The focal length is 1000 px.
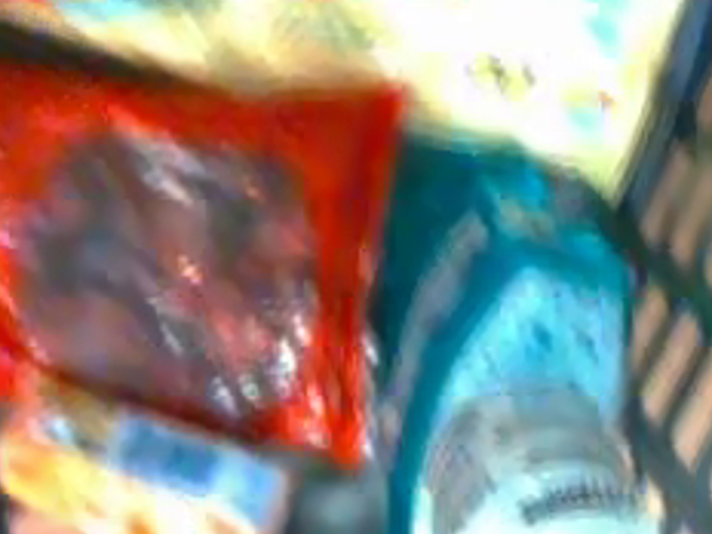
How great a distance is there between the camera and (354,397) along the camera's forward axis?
0.967 feet

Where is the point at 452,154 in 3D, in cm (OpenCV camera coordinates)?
(2.8, -3.2, 28.2)

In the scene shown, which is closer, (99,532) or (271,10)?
(271,10)

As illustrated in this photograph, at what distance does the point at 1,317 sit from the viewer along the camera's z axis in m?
0.282

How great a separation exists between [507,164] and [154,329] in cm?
10.6

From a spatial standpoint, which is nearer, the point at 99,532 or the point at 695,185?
the point at 695,185

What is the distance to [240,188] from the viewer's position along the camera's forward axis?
273 mm

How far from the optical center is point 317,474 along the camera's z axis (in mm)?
316

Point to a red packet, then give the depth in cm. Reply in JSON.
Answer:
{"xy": [72, 274], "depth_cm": 27.8}

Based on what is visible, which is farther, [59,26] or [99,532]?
[99,532]

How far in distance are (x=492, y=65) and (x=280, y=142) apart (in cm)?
6.1

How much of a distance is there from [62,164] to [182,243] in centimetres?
3.7

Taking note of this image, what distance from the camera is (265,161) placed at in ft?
0.889

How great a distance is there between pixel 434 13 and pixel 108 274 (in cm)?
11.1

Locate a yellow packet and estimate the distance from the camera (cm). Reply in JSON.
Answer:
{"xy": [547, 16], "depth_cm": 25.8}

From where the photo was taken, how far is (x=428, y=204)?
0.279 meters

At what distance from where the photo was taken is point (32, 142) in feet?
0.894

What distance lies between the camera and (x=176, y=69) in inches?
10.85

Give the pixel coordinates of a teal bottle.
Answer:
(501,412)

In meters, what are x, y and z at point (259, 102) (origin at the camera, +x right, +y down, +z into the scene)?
(-0.025, -0.045, 0.273)
